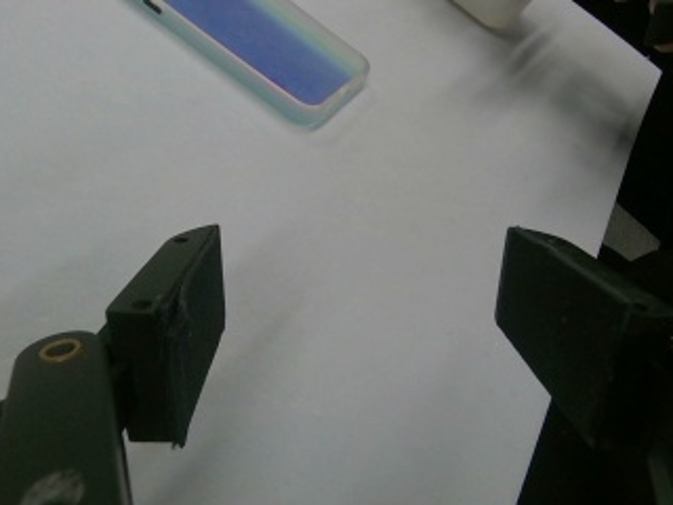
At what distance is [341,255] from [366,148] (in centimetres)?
7.1

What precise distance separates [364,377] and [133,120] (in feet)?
0.455

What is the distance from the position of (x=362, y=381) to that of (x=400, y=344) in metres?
0.025

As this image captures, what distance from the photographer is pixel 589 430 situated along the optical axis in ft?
0.256

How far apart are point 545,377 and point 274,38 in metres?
0.229

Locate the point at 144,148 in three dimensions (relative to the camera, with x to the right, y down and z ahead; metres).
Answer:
(-0.078, -0.042, 0.180)

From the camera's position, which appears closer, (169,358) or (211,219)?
(169,358)

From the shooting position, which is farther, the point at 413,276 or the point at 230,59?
the point at 230,59

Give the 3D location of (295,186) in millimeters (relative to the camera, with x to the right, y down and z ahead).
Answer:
(-19, -30, 203)

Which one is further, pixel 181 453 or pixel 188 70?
pixel 188 70

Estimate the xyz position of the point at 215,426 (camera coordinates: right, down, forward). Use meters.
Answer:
(-0.037, 0.054, 0.139)

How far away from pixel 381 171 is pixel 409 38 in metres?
0.137

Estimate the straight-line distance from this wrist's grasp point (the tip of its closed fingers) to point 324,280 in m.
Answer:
0.073

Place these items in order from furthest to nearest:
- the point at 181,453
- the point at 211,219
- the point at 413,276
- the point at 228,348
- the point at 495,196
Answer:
the point at 495,196
the point at 413,276
the point at 211,219
the point at 228,348
the point at 181,453

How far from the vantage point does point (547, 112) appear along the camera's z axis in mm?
341

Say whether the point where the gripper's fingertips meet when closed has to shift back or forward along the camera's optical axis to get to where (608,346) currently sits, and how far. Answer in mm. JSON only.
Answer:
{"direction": "back", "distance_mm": 38}

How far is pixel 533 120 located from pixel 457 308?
0.187 m

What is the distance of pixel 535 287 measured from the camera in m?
0.094

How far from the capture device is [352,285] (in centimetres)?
18.8

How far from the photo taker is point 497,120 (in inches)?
12.00

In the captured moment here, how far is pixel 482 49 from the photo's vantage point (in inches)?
13.80

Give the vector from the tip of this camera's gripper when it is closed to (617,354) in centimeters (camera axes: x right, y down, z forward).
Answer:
(3.9, 1.4, -3.9)

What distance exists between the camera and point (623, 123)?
0.385 metres

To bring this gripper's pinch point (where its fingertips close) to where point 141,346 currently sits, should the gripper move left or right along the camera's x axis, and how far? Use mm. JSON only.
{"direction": "left", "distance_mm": 35}

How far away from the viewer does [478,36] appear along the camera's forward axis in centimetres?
36.0

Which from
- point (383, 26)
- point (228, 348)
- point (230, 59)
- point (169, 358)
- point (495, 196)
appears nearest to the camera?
point (169, 358)

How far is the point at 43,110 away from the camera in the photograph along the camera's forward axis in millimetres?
170
